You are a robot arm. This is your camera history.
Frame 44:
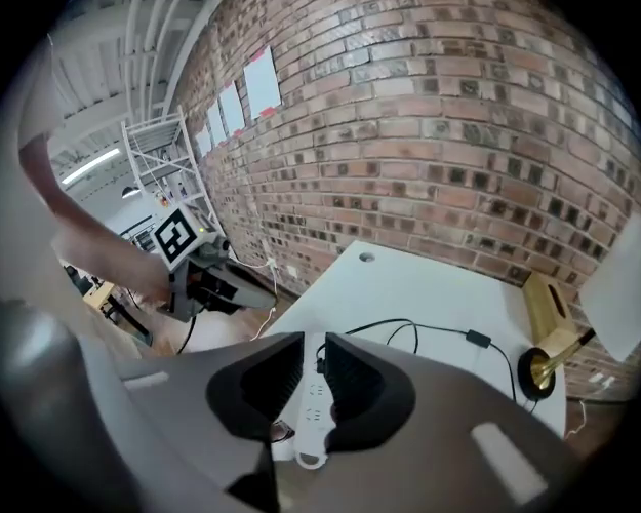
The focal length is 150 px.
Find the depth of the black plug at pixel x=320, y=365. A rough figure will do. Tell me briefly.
28 centimeters.
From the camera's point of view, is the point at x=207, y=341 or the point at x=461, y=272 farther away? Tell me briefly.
My answer is the point at x=207, y=341.
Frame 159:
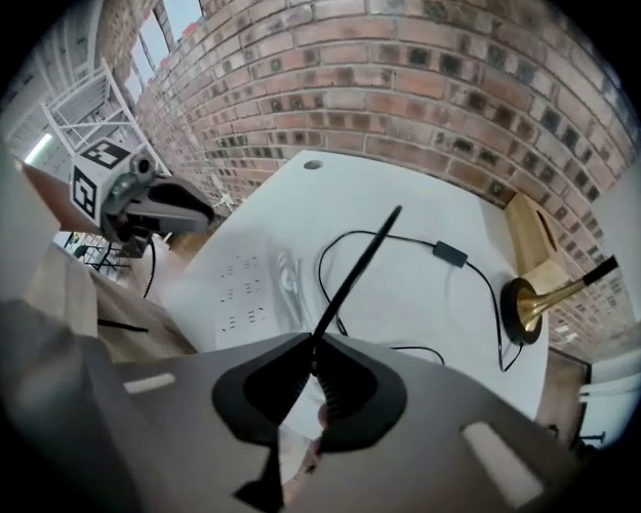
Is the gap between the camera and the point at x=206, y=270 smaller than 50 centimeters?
yes
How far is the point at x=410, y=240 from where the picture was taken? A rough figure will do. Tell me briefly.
Somewhere near 26 centimeters.
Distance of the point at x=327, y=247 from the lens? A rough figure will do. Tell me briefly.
It's 26 centimeters away.
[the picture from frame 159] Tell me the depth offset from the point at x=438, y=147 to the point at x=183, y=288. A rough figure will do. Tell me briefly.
Depth difference is -4 centimeters.
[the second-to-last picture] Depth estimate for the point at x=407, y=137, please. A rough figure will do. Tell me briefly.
33 centimeters from the camera.
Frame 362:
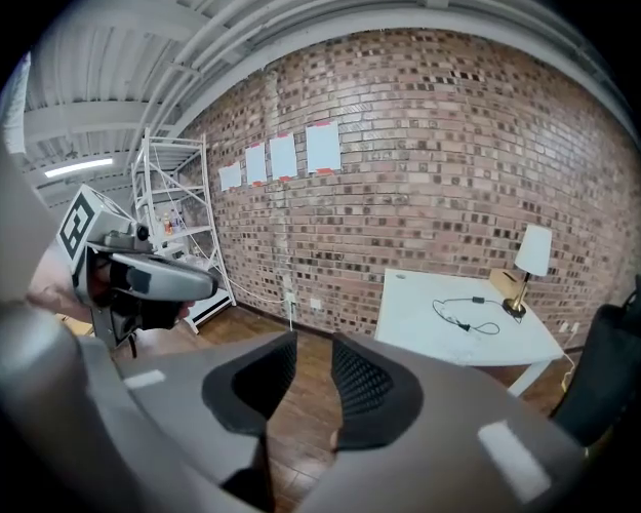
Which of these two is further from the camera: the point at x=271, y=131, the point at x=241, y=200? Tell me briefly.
The more distant is the point at x=241, y=200.
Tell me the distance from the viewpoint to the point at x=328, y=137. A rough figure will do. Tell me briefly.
78 centimeters from the camera.
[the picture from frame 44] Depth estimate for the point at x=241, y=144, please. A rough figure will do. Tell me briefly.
Roughly 72 centimeters.
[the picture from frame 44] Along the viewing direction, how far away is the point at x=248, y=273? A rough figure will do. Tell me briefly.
Somewhere near 24 centimeters.
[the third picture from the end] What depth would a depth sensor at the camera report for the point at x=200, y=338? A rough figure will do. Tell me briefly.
Somewhere near 112 centimeters.
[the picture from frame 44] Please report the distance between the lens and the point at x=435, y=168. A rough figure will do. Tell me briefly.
The depth is 34 centimeters.
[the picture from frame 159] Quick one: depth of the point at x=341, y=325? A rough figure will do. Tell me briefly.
The camera is 20 centimeters from the point at x=341, y=325.
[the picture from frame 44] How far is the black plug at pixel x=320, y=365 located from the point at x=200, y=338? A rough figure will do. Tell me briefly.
Approximately 150 centimeters.
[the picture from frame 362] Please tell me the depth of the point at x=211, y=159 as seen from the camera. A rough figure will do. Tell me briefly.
It's 120 centimeters away.
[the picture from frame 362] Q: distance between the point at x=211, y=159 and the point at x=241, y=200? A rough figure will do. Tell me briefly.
Straight line: 63 centimeters.
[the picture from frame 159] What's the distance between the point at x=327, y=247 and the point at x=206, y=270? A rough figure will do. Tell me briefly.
Approximately 24 centimeters.
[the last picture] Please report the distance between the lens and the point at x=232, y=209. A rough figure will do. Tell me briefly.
It's about 128 centimeters away.
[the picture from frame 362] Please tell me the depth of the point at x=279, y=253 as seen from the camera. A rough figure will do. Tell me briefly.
122 centimeters or so.
